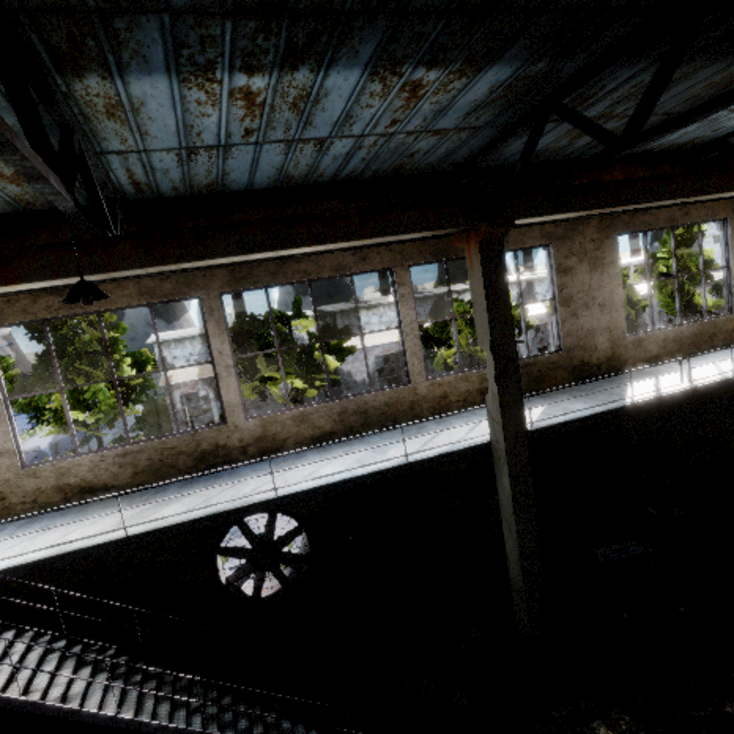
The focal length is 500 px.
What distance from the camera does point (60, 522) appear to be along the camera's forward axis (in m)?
8.65

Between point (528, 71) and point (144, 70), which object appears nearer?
point (144, 70)

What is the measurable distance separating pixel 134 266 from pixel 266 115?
2.74 m

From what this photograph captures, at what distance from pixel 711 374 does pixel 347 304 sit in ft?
165

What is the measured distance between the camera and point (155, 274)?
31.6 ft

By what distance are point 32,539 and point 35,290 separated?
4.31 meters

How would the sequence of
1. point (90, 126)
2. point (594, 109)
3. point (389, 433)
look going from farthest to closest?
point (389, 433), point (594, 109), point (90, 126)

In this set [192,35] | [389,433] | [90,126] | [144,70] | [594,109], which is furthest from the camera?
[389,433]

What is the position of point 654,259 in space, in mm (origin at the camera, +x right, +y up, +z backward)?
(20464, 7578, -36347)

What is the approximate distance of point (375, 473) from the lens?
28.1 feet

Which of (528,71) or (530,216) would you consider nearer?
(528,71)

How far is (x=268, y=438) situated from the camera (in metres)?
10.5

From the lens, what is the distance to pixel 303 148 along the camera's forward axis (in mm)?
8520

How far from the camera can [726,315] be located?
1414cm

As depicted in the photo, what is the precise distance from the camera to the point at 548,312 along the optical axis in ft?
123

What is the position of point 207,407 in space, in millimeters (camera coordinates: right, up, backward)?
(-16539, -4280, -52016)

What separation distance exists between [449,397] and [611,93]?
645 cm

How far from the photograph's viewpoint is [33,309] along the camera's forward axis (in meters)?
9.12

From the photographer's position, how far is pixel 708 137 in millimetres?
12701

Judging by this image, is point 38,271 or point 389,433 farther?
point 389,433

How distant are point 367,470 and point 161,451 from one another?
4240mm

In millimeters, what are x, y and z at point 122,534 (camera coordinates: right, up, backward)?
(-3713, -2562, -7522)

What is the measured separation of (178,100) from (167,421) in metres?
30.6
